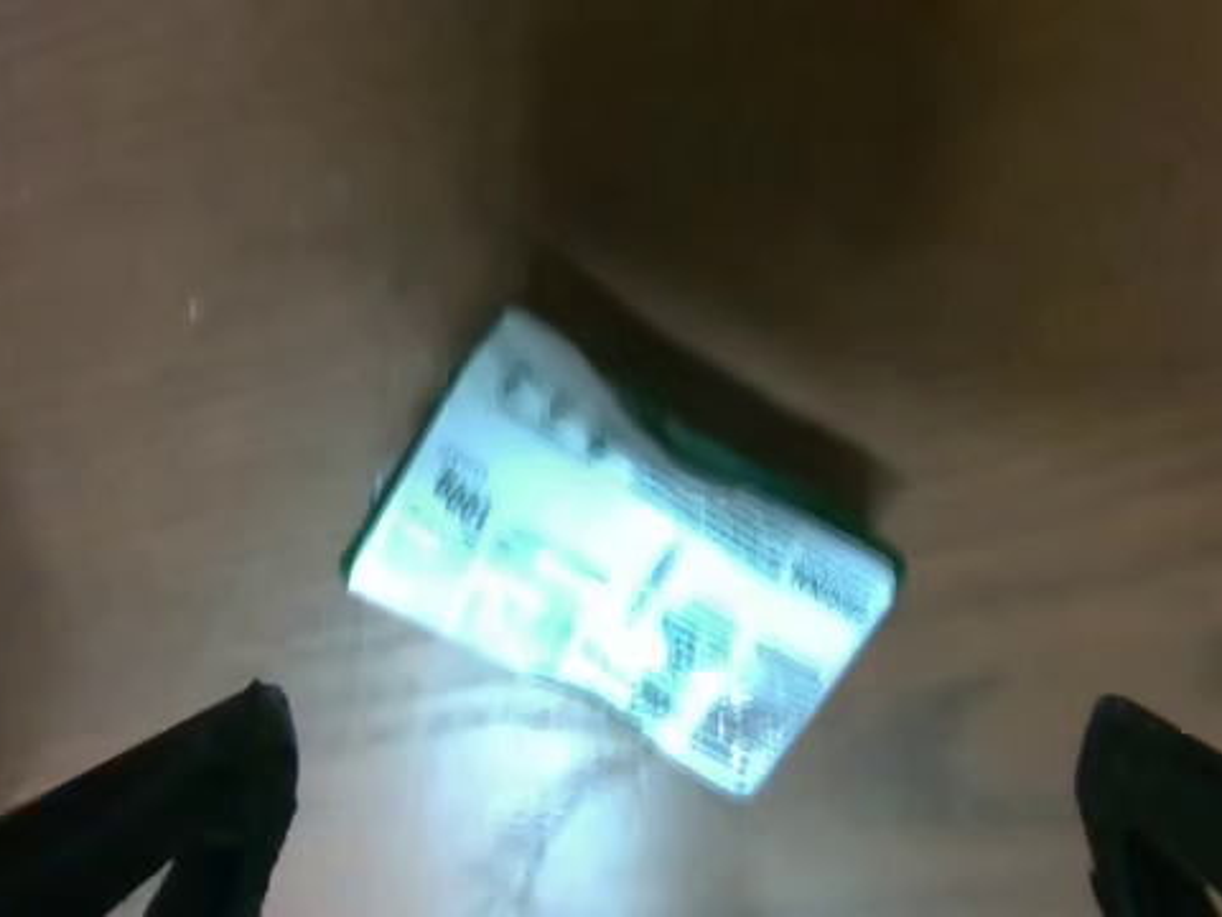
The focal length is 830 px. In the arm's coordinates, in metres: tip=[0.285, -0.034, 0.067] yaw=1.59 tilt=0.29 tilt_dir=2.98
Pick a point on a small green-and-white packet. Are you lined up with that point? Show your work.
Small green-and-white packet: at (619, 592)
Going straight down, the gripper lands at: (671, 617)
Gap right in the picture ~ -0.009 m
Gap up in the picture ~ 0.004 m
Picture right, in the arm's axes = (cos(yaw), sin(yaw)) = (cos(1.59), sin(1.59)) = (-0.019, 1.000)
Picture up, in the arm's axes = (-sin(yaw), cos(yaw)) = (-1.000, -0.019)
Move = gap right * picture right + gap up * picture up = -0.009 * (-0.019, 1.000) + 0.004 * (-1.000, -0.019) = (-0.004, -0.009) m
Goal = tip + move = (0.285, -0.034) + (-0.004, -0.009) = (0.281, -0.043) m
Distance to move = sqrt((-0.004)**2 + (-0.009)**2) = 0.010 m
Lined up (within 0.02 m)? 0.010 < 0.02, so yes
